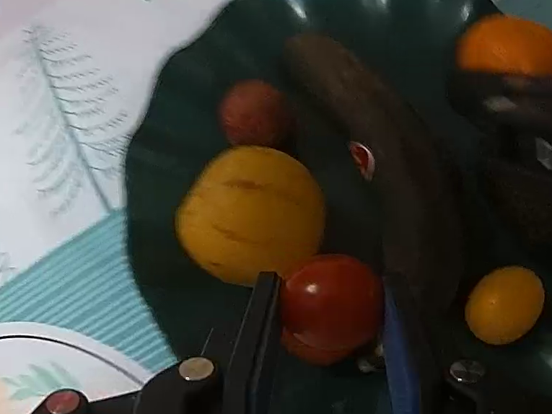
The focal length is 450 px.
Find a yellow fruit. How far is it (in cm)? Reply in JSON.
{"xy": [252, 215], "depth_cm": 14.1}
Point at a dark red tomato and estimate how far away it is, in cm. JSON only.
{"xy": [333, 299], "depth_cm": 10.8}
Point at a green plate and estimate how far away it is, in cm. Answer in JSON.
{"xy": [400, 23], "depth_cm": 22.6}
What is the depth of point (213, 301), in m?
0.164
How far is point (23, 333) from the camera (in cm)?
16.3
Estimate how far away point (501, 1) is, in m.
0.261
